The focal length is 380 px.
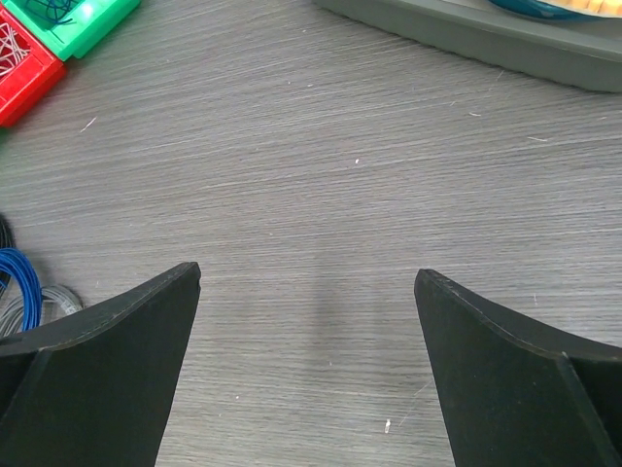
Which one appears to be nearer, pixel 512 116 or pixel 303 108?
pixel 512 116

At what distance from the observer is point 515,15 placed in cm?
24.4

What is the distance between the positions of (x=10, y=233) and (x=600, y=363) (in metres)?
0.503

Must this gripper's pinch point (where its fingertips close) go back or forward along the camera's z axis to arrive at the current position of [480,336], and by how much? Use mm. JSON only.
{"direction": "back", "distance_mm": 57}

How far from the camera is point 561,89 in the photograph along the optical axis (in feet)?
0.900

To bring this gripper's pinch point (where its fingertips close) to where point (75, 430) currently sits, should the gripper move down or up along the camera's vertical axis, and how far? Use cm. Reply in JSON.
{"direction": "down", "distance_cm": 2.1}

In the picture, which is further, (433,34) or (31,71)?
(31,71)

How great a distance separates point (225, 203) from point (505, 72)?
0.249 metres

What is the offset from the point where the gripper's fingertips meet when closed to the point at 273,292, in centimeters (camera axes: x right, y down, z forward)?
(-2.8, 2.8, 14.7)

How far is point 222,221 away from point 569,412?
29.6 centimetres

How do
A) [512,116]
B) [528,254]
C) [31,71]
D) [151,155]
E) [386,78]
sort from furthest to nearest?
1. [31,71]
2. [151,155]
3. [386,78]
4. [512,116]
5. [528,254]

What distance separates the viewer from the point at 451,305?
112 millimetres

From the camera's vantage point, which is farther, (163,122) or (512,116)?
(163,122)

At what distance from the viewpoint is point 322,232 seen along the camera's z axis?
0.299 metres

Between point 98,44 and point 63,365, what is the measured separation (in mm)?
501

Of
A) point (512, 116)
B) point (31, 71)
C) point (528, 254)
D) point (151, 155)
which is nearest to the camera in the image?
point (528, 254)

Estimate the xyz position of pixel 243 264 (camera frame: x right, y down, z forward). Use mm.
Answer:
(-56, 25, 311)

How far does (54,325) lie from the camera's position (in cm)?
8.7

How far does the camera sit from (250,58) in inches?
14.65

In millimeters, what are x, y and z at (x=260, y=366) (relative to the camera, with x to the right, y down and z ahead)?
(-38, 99, 283)

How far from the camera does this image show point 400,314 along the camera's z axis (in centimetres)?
26.4

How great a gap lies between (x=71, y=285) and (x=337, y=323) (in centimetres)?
26.2

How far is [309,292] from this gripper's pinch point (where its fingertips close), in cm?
14.1

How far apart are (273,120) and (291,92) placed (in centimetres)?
3.0

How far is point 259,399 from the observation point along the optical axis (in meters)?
0.276

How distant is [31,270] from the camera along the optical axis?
0.352 m

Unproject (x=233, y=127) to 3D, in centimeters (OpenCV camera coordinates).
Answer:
(-7.3, -9.8, 35.4)
